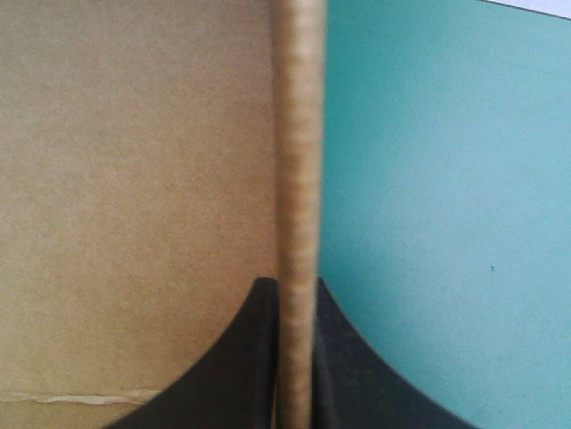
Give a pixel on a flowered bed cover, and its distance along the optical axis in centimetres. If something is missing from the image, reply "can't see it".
can't see it
